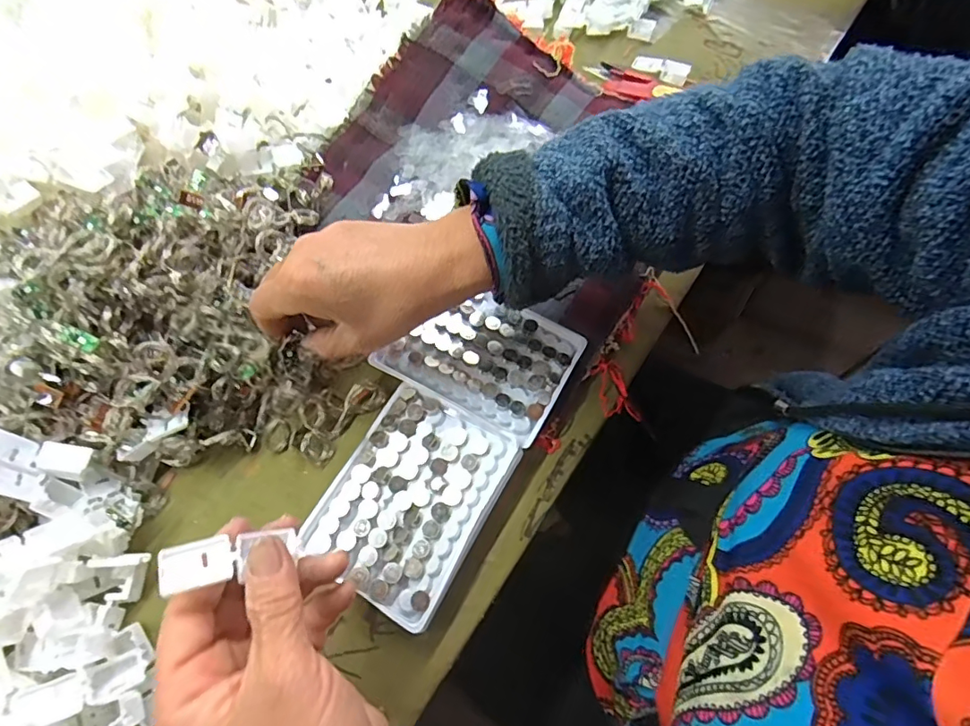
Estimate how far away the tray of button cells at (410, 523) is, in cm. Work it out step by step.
Endpoints: (465, 415), (362, 597)
True size ≈ 13.5 cm
Size in pixels = √((465 − 362)² + (597 − 415)²) = 209 px
Focal length ≈ 520 px
Distance from the camera = focal length × true size / size in pixels = 520 × 13.5 / 209 = 33.6 cm
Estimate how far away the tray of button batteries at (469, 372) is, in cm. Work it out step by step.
Endpoints: (374, 352), (535, 439)
True size ≈ 13.2 cm
Size in pixels = √((535 − 374)² + (439 − 352)²) = 183 px
Distance from the camera = focal length × true size / size in pixels = 520 × 13.2 / 183 = 37.5 cm
